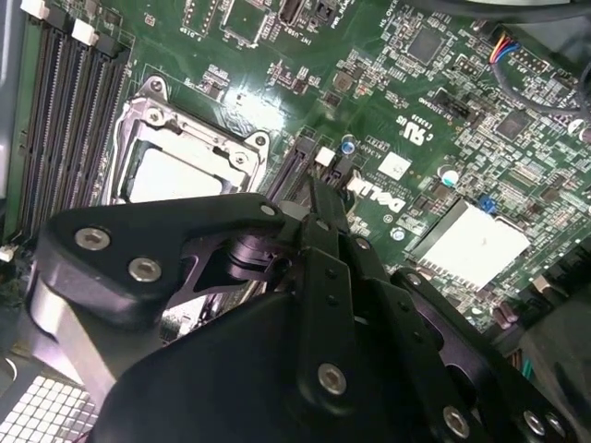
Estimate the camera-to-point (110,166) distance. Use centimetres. 20.0 cm.
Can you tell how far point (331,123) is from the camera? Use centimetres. 18.0 cm.
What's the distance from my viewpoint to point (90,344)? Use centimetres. 6.5 cm.
